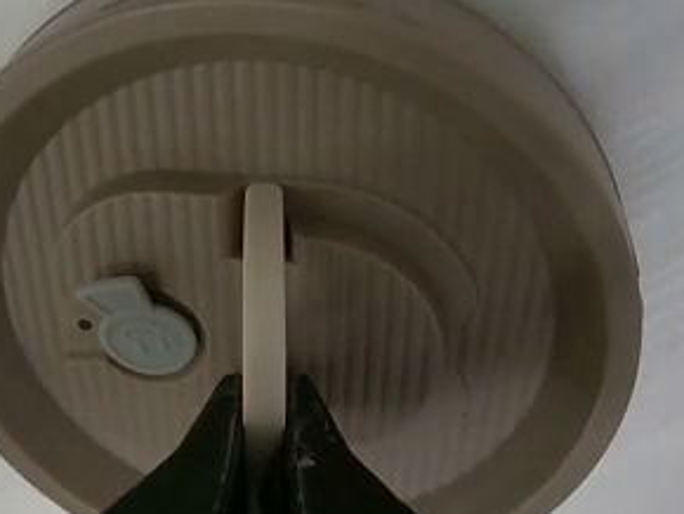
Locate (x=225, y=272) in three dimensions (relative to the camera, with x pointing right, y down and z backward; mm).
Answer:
(-18, 2, -141)

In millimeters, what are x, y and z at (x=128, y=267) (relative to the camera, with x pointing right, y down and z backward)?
(-33, 2, -143)

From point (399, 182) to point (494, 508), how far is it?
59mm

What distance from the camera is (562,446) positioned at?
0.15m

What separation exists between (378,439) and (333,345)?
0.02 metres

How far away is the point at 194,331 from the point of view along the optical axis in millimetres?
147

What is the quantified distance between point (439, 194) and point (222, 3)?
40 millimetres

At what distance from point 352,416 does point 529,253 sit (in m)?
0.04

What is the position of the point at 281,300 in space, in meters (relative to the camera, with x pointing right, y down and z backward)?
(-0.008, 0.006, -0.125)

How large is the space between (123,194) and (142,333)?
2.5 centimetres

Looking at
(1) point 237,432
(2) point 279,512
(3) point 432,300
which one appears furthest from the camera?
(3) point 432,300

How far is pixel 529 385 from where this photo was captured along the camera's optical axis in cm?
14.8

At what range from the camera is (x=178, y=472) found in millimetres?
100

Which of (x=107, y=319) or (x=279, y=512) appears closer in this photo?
(x=279, y=512)

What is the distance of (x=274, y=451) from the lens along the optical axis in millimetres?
115

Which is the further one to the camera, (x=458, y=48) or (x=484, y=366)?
(x=484, y=366)

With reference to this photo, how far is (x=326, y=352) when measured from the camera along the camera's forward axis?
146 mm

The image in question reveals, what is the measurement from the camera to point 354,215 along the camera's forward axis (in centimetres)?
13.5

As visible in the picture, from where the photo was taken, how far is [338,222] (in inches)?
5.38

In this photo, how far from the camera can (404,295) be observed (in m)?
0.14

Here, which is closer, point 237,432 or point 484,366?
point 237,432

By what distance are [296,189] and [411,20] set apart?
0.098 feet

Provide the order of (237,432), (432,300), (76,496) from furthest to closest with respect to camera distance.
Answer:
(76,496) → (432,300) → (237,432)
